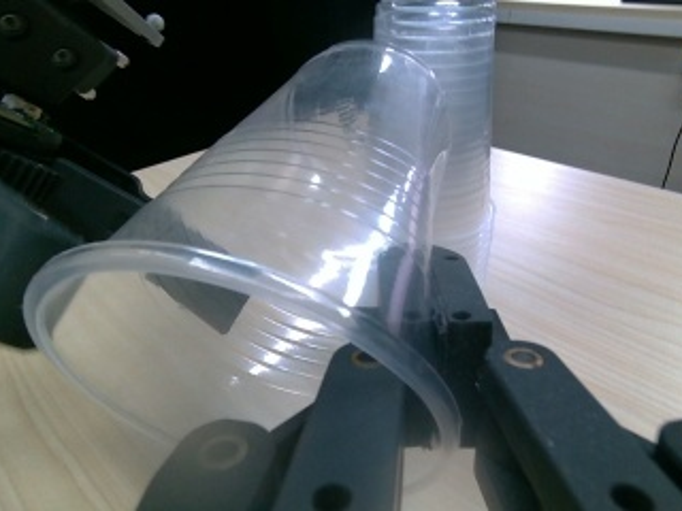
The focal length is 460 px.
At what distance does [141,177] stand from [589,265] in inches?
17.65

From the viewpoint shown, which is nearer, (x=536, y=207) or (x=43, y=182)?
(x=43, y=182)

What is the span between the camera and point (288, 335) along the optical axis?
6.33 inches

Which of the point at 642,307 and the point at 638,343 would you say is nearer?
the point at 638,343

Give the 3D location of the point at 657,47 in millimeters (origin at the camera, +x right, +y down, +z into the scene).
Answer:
(862, -567, 1189)

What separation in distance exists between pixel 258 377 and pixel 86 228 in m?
0.078

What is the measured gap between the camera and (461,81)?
0.597 feet

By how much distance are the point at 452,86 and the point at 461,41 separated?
1.7 centimetres

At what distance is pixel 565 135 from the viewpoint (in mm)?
1463

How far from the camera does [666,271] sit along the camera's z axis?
327 mm

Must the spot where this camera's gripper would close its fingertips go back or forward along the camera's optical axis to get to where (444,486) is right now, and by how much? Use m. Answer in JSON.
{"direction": "forward", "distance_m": 0.091}

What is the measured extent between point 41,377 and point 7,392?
1.6 centimetres

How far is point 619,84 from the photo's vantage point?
129.1 centimetres

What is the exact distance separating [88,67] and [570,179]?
1.470ft

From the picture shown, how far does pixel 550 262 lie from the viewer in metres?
0.345

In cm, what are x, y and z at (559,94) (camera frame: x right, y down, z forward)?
(70.1, -51.7, 142.9)

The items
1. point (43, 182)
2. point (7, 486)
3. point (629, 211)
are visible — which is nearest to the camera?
point (43, 182)

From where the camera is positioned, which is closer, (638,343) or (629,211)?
(638,343)

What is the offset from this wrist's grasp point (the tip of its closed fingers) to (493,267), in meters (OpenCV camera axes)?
(0.098, 0.002, 0.232)

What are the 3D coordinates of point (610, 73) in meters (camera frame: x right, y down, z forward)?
(0.793, -0.537, 1.296)

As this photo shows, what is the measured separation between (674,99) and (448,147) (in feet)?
4.576

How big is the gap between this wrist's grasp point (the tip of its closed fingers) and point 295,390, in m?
0.069

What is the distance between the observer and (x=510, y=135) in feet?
5.289

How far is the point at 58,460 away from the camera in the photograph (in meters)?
0.228

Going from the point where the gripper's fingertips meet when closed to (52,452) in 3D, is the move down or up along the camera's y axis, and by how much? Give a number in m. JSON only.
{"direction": "down", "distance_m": 0.088}

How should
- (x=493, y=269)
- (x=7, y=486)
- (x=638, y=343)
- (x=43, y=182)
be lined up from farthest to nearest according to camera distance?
1. (x=493, y=269)
2. (x=638, y=343)
3. (x=7, y=486)
4. (x=43, y=182)

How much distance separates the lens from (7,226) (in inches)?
3.34
